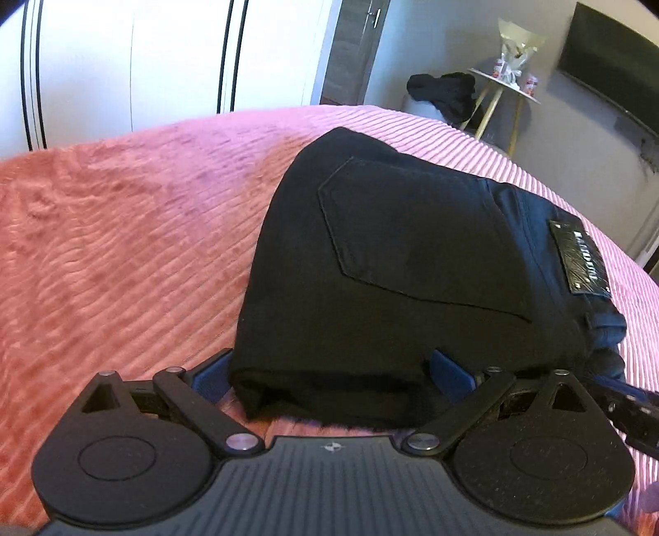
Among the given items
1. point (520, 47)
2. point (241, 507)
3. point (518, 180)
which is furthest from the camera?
point (520, 47)

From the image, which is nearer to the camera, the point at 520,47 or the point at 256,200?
the point at 256,200

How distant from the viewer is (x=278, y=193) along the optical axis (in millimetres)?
216

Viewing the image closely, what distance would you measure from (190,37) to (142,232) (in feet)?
3.870

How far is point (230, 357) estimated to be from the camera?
12.8 centimetres

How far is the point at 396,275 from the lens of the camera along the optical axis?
0.564 feet

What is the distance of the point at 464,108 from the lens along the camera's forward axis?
157.0 centimetres

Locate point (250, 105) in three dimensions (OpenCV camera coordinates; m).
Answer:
(-0.380, -0.807, 1.228)

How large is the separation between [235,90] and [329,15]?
23.50 inches

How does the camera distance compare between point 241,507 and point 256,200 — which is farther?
point 256,200

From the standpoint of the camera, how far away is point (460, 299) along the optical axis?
0.559 ft

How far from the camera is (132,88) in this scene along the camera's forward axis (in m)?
0.837

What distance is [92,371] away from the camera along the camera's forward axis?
13.2 centimetres

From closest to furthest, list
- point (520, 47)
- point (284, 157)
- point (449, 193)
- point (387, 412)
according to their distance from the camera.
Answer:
point (387, 412) < point (449, 193) < point (284, 157) < point (520, 47)

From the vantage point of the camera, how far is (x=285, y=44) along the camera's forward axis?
1.085 m

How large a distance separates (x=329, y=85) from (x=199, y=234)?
9.764 ft

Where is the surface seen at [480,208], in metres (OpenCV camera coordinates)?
(0.123, -0.059, 0.231)

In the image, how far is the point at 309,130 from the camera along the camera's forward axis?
41.9 cm

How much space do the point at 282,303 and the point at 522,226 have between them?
0.222 metres

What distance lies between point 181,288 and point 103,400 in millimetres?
122

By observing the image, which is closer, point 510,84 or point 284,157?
point 284,157

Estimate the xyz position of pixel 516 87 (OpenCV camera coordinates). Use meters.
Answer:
(0.982, -1.026, 1.182)

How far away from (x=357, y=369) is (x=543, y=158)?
6.667 feet
